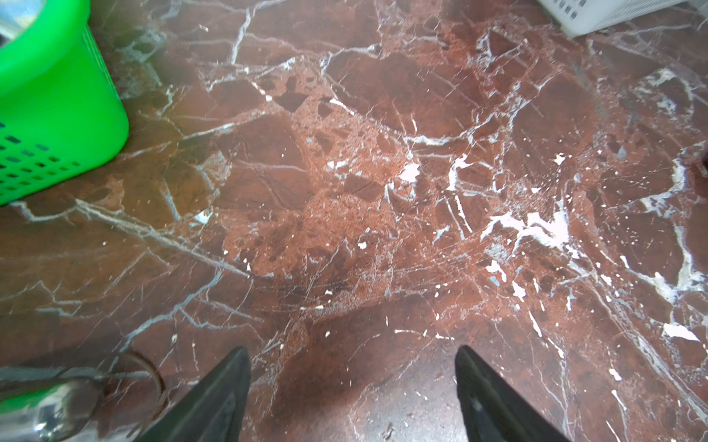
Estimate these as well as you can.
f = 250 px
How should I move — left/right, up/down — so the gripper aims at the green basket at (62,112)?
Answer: Move 0.169m left and 0.075m up.
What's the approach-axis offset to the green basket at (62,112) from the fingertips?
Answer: 0.098m forward.
